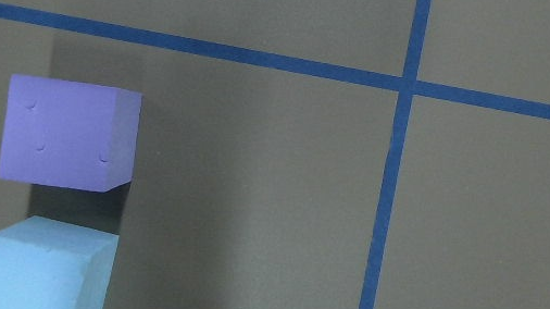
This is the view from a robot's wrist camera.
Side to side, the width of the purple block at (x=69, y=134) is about 78 mm.
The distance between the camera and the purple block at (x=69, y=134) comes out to 285 mm.
